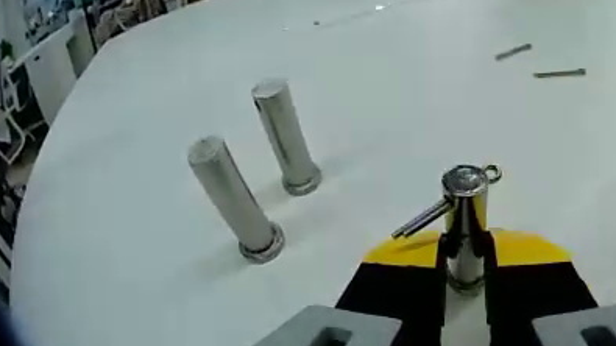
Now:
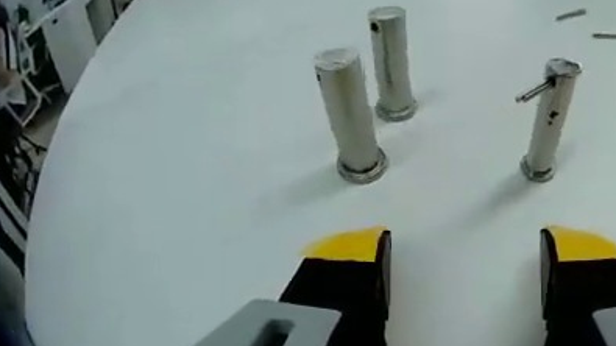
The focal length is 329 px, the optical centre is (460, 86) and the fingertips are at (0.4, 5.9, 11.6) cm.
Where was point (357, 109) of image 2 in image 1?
[238, 195]
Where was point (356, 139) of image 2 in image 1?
[246, 221]
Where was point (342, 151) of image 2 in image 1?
[237, 233]
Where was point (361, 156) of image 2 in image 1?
[254, 237]
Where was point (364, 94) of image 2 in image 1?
[240, 181]
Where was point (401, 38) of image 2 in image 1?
[289, 114]
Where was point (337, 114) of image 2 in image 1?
[223, 199]
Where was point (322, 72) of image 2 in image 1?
[192, 165]
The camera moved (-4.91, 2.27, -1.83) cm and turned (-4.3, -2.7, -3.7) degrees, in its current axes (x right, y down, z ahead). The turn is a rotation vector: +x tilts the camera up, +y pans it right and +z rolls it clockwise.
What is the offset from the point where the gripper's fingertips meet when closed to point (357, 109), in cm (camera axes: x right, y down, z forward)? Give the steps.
In image 1: (238, 195)
Lens distortion: too large to triangulate
Depth ≈ 13.8 cm
Right of the camera ≈ -4.5 cm
Down from the camera ≈ 1.0 cm
From the fingertips = (right, down, depth) - fingertips = (-4.5, 1.0, 13.8) - (0.4, 5.9, 11.6) = (-4.9, -4.9, 2.2) cm
Between the fingers? no
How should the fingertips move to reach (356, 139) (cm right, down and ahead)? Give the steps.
In image 1: (246, 221)
Lens distortion: too large to triangulate
Depth ≈ 14.5 cm
Right of the camera ≈ -4.8 cm
Down from the camera ≈ 2.5 cm
From the fingertips = (right, down, depth) - fingertips = (-4.8, 2.5, 14.5) - (0.4, 5.9, 11.6) = (-5.2, -3.4, 2.9) cm
Between the fingers? no
